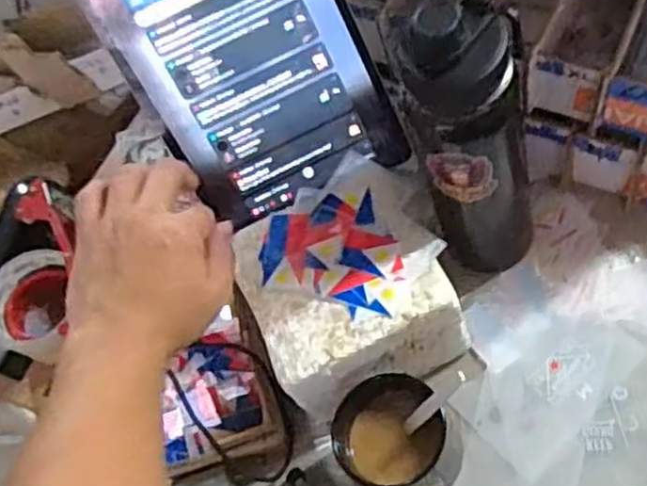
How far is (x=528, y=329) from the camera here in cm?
60.8

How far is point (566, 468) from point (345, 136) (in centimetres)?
30.9

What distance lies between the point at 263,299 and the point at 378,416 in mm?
120

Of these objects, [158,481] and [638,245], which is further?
[638,245]

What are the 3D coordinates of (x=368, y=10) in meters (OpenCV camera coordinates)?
(0.038, -0.180, 0.605)

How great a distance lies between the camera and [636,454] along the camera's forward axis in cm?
53.2

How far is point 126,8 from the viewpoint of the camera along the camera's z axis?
21.52 inches

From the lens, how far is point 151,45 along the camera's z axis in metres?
0.556

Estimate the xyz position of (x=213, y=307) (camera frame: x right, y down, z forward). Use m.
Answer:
(-0.068, 0.043, 0.505)

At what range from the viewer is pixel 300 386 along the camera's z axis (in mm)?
535

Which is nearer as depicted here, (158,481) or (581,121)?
(158,481)

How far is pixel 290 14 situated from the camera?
56.2cm

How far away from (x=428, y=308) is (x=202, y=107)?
0.218 meters

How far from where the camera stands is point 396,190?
0.568 metres

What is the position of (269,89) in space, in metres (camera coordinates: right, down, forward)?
(-0.036, -0.111, 0.577)

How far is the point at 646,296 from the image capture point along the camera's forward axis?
0.588 m

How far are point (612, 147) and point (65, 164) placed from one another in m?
0.583

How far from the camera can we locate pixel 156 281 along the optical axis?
475 mm

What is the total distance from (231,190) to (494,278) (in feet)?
0.758

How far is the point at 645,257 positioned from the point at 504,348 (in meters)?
0.145
